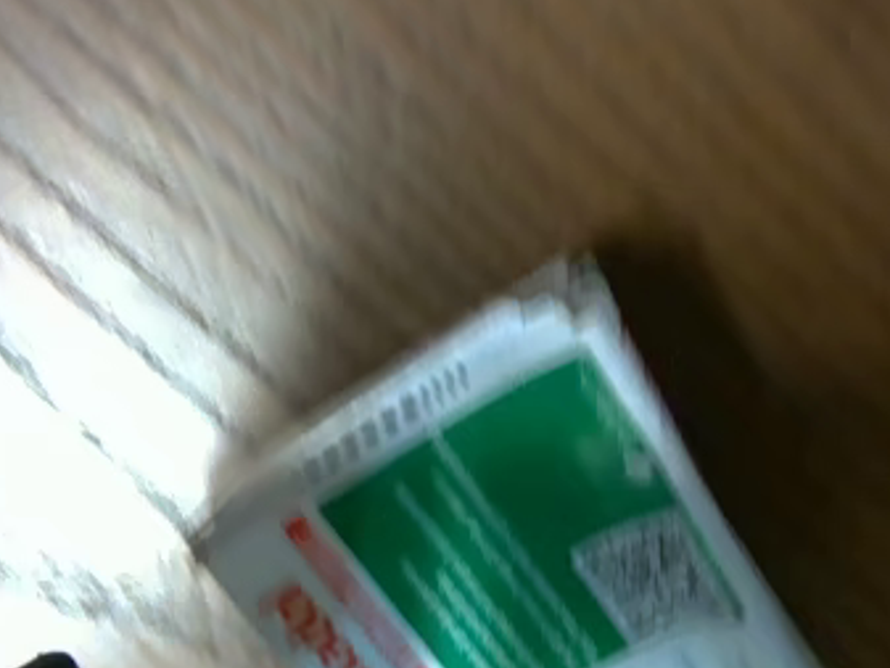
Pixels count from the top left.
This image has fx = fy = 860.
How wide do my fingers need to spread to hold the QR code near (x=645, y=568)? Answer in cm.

Edge to edge, the QR code near (x=645, y=568) spans 1.2 cm.

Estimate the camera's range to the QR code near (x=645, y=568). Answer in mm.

From the lens, the QR code near (x=645, y=568) is about 89 mm away.

